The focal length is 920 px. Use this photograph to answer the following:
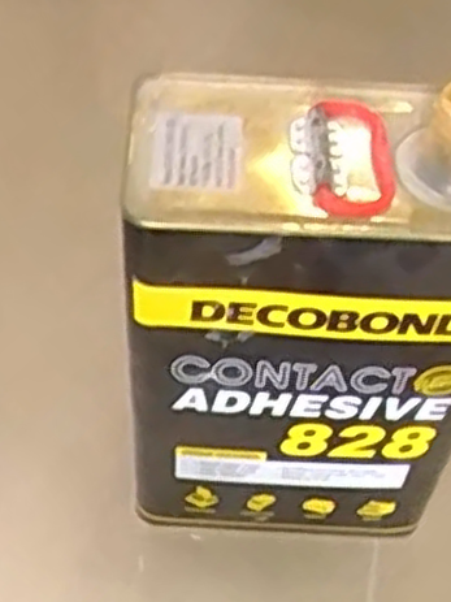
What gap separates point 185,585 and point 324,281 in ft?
0.74

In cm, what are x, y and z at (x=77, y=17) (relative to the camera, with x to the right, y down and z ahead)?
(-12.7, -24.2, 81.5)

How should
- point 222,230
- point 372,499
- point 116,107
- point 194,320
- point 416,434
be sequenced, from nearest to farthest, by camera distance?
point 222,230, point 194,320, point 416,434, point 372,499, point 116,107

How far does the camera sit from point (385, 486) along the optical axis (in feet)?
1.54

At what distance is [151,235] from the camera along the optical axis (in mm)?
335

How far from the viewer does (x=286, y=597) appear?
0.50 meters

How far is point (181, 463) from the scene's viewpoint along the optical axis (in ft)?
1.50

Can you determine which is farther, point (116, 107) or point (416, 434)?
point (116, 107)

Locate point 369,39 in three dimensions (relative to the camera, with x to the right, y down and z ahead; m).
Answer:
(0.174, -0.312, 1.133)

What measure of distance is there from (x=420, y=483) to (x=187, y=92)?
23.5cm

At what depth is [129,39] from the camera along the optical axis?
78.4cm

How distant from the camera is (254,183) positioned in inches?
13.93

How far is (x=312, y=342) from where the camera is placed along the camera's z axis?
0.38 metres

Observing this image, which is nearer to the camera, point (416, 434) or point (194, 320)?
point (194, 320)

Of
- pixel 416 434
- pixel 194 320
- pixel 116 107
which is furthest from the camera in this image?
pixel 116 107

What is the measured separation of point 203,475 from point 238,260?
15.9cm

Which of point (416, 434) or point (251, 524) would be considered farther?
point (251, 524)

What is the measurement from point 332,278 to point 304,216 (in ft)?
0.09

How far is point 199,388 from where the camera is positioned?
1.336ft

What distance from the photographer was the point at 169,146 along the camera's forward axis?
14.34 inches

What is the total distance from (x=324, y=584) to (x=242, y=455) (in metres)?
0.11

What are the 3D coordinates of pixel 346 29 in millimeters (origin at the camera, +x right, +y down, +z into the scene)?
(149, -331, 1157)
